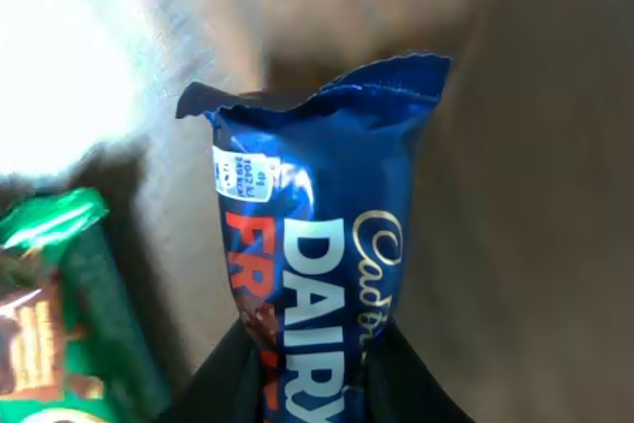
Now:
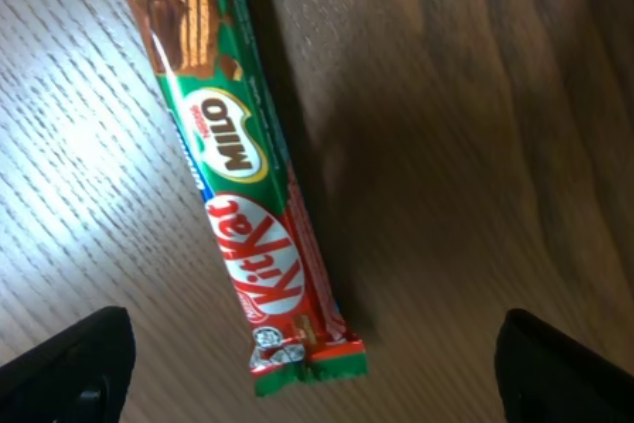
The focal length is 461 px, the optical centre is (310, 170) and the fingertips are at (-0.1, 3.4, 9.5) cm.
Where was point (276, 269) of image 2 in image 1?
out of view
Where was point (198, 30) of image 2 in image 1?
[38, 351]
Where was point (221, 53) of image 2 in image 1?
[71, 372]
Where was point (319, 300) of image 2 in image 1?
out of view
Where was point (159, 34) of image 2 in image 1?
out of view
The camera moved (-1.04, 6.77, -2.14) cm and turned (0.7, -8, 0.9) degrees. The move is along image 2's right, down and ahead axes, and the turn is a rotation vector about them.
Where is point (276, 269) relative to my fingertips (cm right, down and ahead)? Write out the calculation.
Match in image 1: out of view, so can't triangulate
Depth by eye: about 13.1 cm
Right of the camera = (x - centre x) * depth / focal length = (276 - 310) * 13.1 / 461 = -1.0 cm
Down from the camera = (y - centre y) * depth / focal length = (269 - 170) * 13.1 / 461 = 2.8 cm
From the fingertips = (right, down, depth) - fingertips = (-1.0, 2.8, 13.1) - (-0.1, 3.4, 9.5) = (-0.9, -0.6, 3.6) cm
Would the fingertips close on that exact spot? no
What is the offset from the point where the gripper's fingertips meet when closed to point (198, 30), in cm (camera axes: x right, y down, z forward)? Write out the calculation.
Match in image 1: (38, 351)
Lens distortion: small
Without the rotation = (38, 351) rotated by (-0.7, 8, -0.9) degrees = (120, 349)
Disparity in y = 349 - 30 = 319 px
Pixels from centre = 349 - 170 = 179 px
Depth = (focal length * move down - pixels from centre * move ahead) / disparity = (461 * 6.77 - 179 * (-2.14)) / 319 = (3120.97 - (-383.06)) / 319 = 3504.03 / 319 = 11.0 cm
Right of the camera = (x - centre x) * depth / focal length = (198 - 310) * 11.0 / 461 = -2.7 cm
Down from the camera = (y - centre y) * depth / focal length = (30 - 170) * 11.0 / 461 = -3.3 cm
From the fingertips = (right, down, depth) - fingertips = (-2.7, -3.3, 11.0) - (-0.1, 3.4, 9.5) = (-2.6, -6.7, 1.5) cm
Would the fingertips close on that exact spot? no
